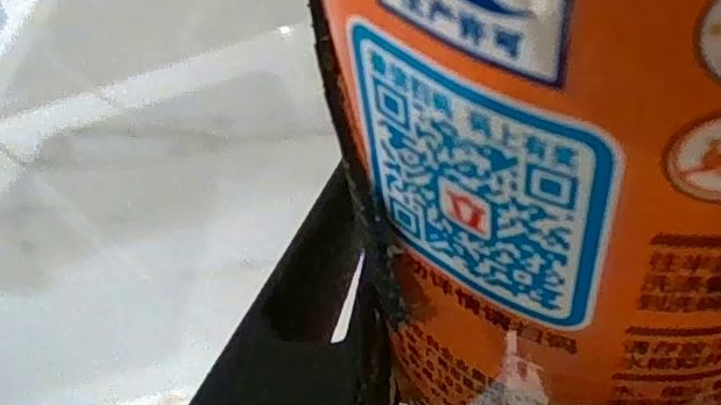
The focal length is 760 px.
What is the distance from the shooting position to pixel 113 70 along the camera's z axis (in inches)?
17.99

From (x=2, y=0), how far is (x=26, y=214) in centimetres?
16.5

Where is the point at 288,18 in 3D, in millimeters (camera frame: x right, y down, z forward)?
(-37, -101, 420)

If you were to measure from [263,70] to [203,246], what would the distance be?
16.6 centimetres

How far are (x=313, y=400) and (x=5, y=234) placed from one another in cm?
53.8

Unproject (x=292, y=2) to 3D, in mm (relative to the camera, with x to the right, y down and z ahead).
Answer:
(-34, -107, 413)

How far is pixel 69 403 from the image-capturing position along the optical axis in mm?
709

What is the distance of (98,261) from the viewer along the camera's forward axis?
0.577 metres

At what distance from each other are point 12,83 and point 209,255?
0.174 meters

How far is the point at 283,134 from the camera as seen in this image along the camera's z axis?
1.581ft

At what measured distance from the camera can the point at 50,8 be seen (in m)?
0.431

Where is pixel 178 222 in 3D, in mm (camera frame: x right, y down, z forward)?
(-119, 13, 548)

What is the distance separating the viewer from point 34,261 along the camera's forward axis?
57.8 cm

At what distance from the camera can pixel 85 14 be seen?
1.417ft

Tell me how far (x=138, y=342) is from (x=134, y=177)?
0.612 ft

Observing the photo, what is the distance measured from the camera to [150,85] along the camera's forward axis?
46.3cm

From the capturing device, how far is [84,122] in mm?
486
